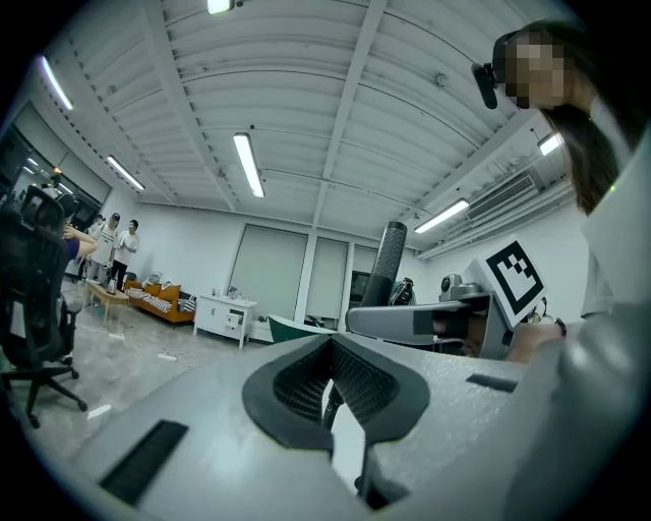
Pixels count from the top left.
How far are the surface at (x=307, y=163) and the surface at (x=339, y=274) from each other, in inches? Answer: 95.9 in.
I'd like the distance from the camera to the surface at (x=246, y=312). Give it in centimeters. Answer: 246.3 cm.
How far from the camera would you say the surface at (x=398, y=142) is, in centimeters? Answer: 151.0 cm.
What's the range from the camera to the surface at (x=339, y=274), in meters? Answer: 3.608 m.
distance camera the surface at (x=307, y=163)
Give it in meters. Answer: 2.049 m.
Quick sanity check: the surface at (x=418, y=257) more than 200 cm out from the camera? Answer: Yes.
